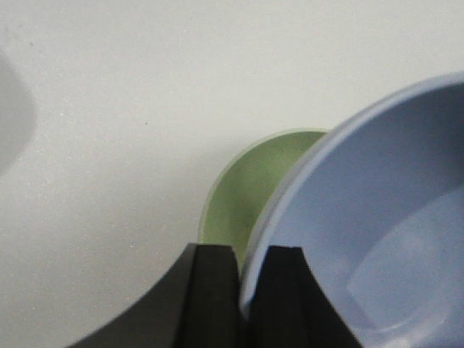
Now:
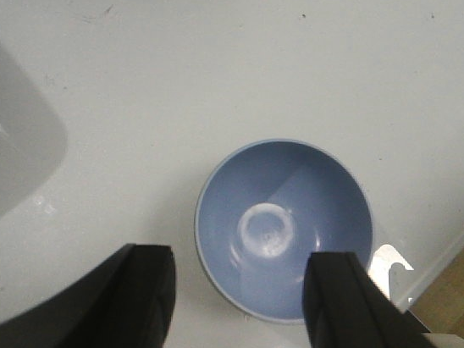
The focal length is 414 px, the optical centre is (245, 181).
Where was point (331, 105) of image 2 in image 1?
[374, 74]
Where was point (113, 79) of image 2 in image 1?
[97, 32]
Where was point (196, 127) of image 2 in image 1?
[203, 100]
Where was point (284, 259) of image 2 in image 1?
hidden
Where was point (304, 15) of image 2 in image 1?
out of view
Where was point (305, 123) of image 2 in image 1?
[341, 97]
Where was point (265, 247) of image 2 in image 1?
hidden
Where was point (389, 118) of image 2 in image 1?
hidden
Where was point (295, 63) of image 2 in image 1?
[331, 17]
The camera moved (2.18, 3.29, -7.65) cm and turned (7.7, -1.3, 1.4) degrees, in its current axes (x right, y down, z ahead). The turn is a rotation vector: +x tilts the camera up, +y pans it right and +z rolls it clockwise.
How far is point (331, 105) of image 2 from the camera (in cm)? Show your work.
In image 1: (374, 74)
Lens distortion: small
With the camera's turn undone = (374, 74) rotated by (-7.7, 1.3, -1.4) degrees = (379, 128)
Shift in x = 379 - 331 = 48 px
Pixels from centre = 379 - 245 = 134 px
Depth = (focal length * move right - pixels from centre * move ahead) / shift = (414 * 2.18 - 134 * (-7.65)) / 48 = (902.52 - (-1025.1)) / 48 = 1927.62 / 48 = 40.2 cm
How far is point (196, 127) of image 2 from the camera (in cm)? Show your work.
In image 1: (203, 100)
Lens distortion: small
With the camera's turn undone = (203, 100) rotated by (-7.7, 1.3, -1.4) degrees = (212, 158)
Shift in y = 158 - 127 = 31 px
Pixels from centre = 158 - 181 = -23 px
Depth = (focal length * move down - pixels from centre * move ahead) / shift = (414 * 3.29 - (-23) * (-7.65)) / 31 = (1362.06 - 175.95) / 31 = 1186.11 / 31 = 38.3 cm
